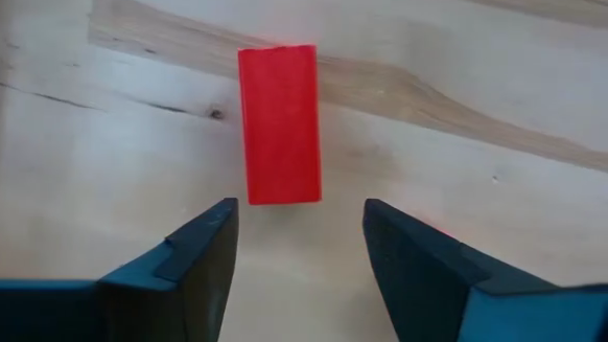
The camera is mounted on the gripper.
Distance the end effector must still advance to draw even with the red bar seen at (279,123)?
28mm.
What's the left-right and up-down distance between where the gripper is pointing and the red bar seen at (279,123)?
Left 9mm, then up 23mm.
